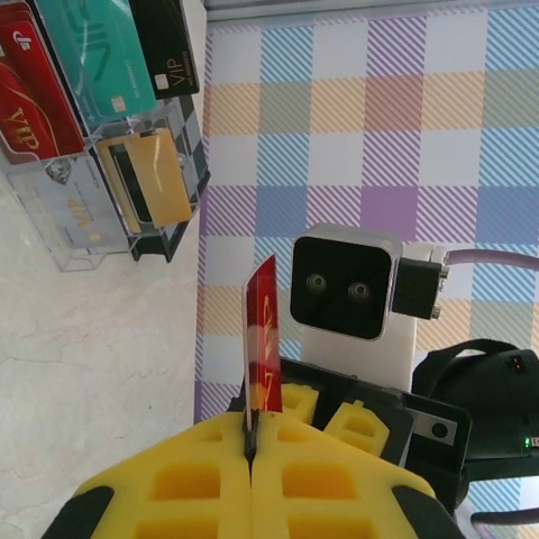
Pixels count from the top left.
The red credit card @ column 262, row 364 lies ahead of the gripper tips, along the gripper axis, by 0.9 centimeters.
